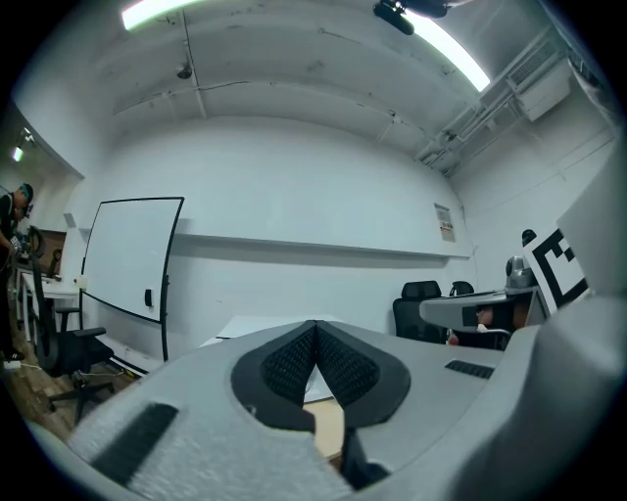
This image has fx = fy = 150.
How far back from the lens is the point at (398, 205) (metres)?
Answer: Around 1.443 metres.
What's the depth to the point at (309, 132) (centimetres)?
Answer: 141.6 centimetres, roughly.
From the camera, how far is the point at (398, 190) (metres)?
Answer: 1.511 metres or so.
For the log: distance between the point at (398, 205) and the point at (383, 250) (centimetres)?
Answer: Around 57.5 centimetres, point to point.
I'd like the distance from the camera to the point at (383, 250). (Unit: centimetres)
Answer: 128.0 centimetres or so.
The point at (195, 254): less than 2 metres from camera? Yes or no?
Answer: Yes.
